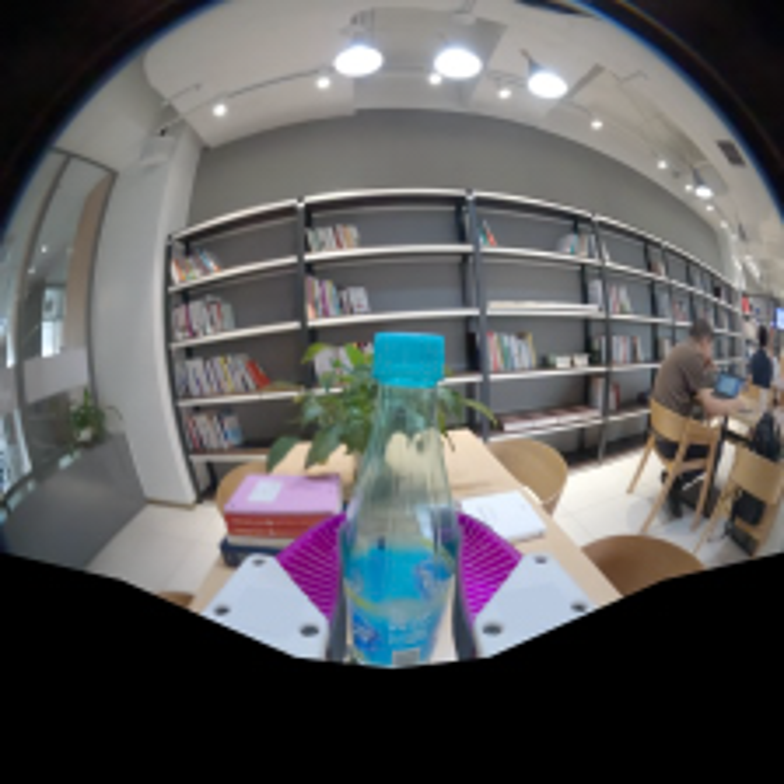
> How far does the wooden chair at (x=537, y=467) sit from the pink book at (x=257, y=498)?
83.8 cm
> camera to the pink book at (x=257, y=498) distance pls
47.9 cm
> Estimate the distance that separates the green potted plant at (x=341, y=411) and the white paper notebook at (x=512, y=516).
40.9 cm
